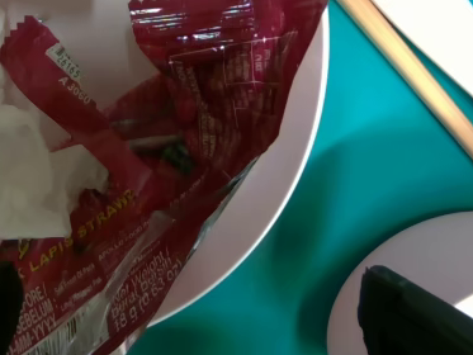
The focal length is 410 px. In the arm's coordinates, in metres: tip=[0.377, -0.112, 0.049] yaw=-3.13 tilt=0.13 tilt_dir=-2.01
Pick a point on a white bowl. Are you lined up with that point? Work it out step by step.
White bowl: pixel (471, 274)
Going straight down, the gripper lands at: (180, 185)
Offset right in the image ≈ 0.083 m
Offset up in the image ≈ -0.012 m
Image right, in the arm's axes = (cos(yaw), sin(yaw)) = (cos(-3.13), sin(-3.13)) = (-1.000, -0.012)
Image up, in the arm's axes = (-sin(yaw), cos(yaw)) = (0.012, -1.000)
Move = offset right · image right + offset up · image up = 0.083 · (-1.000, -0.012) + (-0.012) · (0.012, -1.000) = (-0.083, 0.011) m
Target = tip + move = (0.377, -0.112) + (-0.083, 0.011) = (0.294, -0.101) m
Distance to move = √((-0.083)² + 0.011²) = 0.084 m
Lined up (within 0.02 m)? 0.084 ≥ 0.02, so no
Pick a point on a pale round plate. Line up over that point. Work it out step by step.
Pale round plate: pixel (303, 114)
Going straight down, the gripper lands at: (180, 185)
Offset right in the image ≈ 0.033 m
Offset up in the image ≈ 0.031 m
Image right, in the arm's axes = (cos(yaw), sin(yaw)) = (cos(-3.13), sin(-3.13)) = (-1.000, -0.012)
Image up, in the arm's axes = (-sin(yaw), cos(yaw)) = (0.012, -1.000)
Move = offset right · image right + offset up · image up = 0.033 · (-1.000, -0.012) + 0.031 · (0.012, -1.000) = (-0.033, -0.031) m
Target = tip + move = (0.377, -0.112) + (-0.033, -0.031) = (0.344, -0.143) m
Distance to move = √((-0.033)² + (-0.031)²) = 0.045 m
Lined up before moving (within 0.02 m)? 0.045 ≥ 0.02, so no
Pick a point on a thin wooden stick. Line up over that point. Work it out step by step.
Thin wooden stick: pixel (420, 84)
Going straight down, the gripper lands at: (180, 185)
Offset right in the image ≈ 0.077 m
Offset up in the image ≈ 0.036 m
Image right, in the arm's axes = (cos(yaw), sin(yaw)) = (cos(-3.13), sin(-3.13)) = (-1.000, -0.012)
Image up, in the arm's axes = (-sin(yaw), cos(yaw)) = (0.012, -1.000)
Move = offset right · image right + offset up · image up = 0.077 · (-1.000, -0.012) + 0.036 · (0.012, -1.000) = (-0.077, -0.037) m
Target = tip + move = (0.377, -0.112) + (-0.077, -0.037) = (0.300, -0.149) m
Distance to move = √((-0.077)² + (-0.037)²) = 0.085 m
Lined up before moving (within 0.02 m)? 0.085 ≥ 0.02, so no
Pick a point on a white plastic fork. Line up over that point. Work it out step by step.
White plastic fork: pixel (471, 46)
Going straight down, the gripper lands at: (180, 185)
Offset right in the image ≈ 0.090 m
Offset up in the image ≈ 0.049 m
Image right, in the arm's axes = (cos(yaw), sin(yaw)) = (cos(-3.13), sin(-3.13)) = (-1.000, -0.012)
Image up, in the arm's axes = (-sin(yaw), cos(yaw)) = (0.012, -1.000)
Move = offset right · image right + offset up · image up = 0.090 · (-1.000, -0.012) + 0.049 · (0.012, -1.000) = (-0.089, -0.050) m
Target = tip + move = (0.377, -0.112) + (-0.089, -0.050) = (0.288, -0.162) m
Distance to move = √((-0.089)² + (-0.050)²) = 0.102 m
Lined up before moving (within 0.02 m)? 0.102 ≥ 0.02, so no
